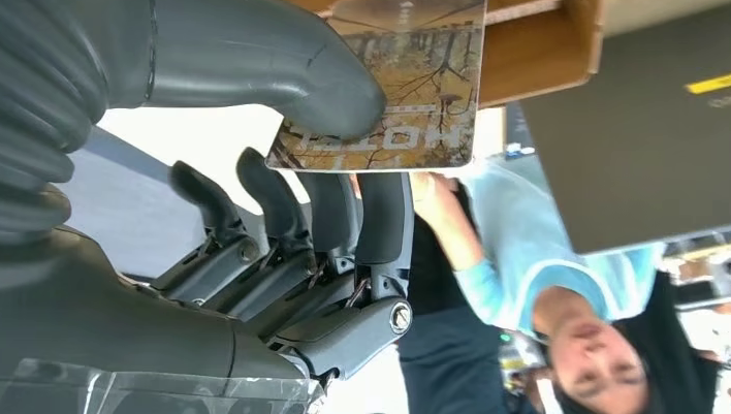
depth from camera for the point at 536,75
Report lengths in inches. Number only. 11.3
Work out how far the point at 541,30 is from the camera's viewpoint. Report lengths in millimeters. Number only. 300
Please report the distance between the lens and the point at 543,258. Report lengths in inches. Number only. 33.6
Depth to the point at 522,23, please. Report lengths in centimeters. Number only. 30.7
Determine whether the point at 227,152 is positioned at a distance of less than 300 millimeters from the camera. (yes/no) no
